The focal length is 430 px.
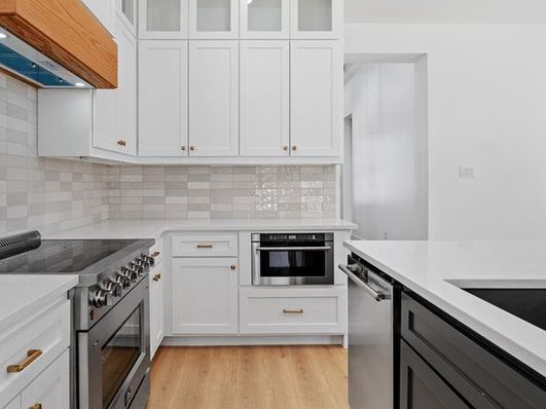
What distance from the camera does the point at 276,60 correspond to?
3102 mm

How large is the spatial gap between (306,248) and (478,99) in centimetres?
278

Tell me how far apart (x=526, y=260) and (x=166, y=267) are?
2105 mm

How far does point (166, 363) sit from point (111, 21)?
208 cm

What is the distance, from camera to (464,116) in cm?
452

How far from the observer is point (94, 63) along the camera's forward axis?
69.2 inches

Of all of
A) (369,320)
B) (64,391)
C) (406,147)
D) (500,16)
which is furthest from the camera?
(406,147)

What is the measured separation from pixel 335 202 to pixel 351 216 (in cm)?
488

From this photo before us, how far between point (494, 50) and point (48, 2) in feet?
14.7

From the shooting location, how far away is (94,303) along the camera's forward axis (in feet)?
4.44

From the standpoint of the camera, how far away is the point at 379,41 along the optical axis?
4384 millimetres

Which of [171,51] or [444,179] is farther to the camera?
[444,179]

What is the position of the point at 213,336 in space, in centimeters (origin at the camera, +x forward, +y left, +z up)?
(305, 43, -92)

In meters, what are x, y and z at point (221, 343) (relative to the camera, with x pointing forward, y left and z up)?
(3.08, 0.37, -0.98)

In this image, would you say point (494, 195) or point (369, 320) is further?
point (494, 195)

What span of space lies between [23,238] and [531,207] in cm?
466

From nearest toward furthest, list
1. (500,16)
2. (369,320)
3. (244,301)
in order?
(369,320), (244,301), (500,16)

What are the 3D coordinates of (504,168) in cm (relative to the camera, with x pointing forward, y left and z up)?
(458, -236, 39)

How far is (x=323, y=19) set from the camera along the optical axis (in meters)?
3.18

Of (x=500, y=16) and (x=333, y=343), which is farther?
(x=500, y=16)

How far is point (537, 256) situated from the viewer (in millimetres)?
1680

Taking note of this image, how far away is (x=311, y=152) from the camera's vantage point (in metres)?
3.19

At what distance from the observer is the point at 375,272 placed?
66.5 inches
